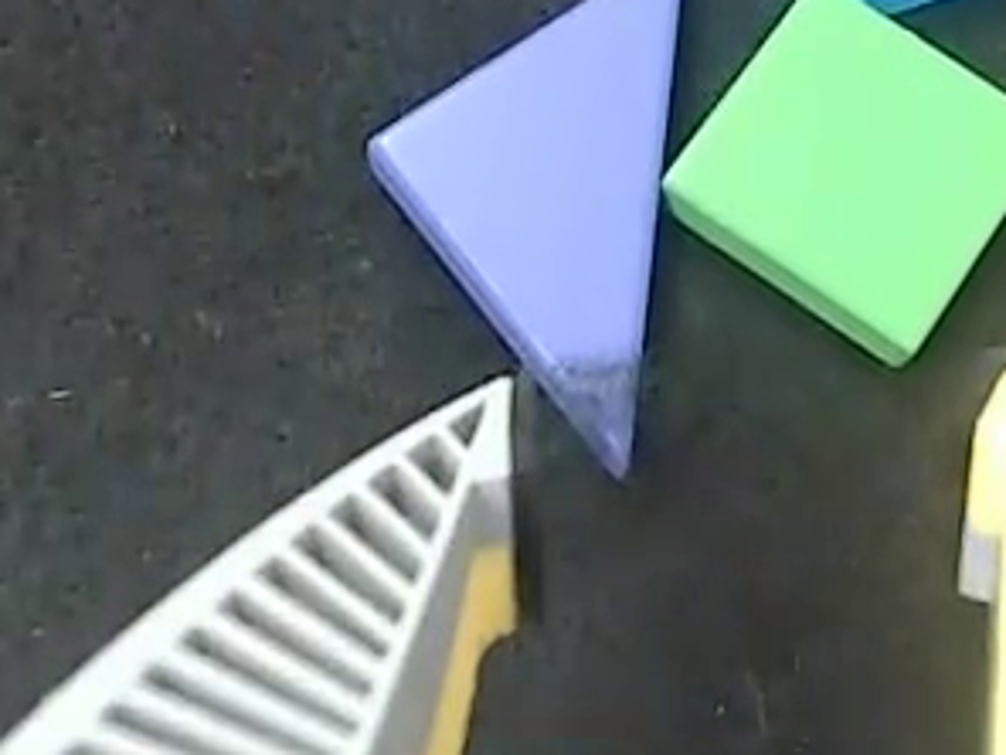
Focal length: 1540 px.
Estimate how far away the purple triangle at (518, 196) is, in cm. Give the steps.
Actual size ~ 3.2 cm
Edge pixels: (378, 182), (659, 211)
Size in the image = sqrt((659 - 378)**2 + (211 - 182)**2) = 282 px
Depth = focal length * actual size / size in the image = 1540 * 3.2 / 282 = 17.5 cm
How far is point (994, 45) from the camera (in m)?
0.198
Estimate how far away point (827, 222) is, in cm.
17.7
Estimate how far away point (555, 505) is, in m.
0.172
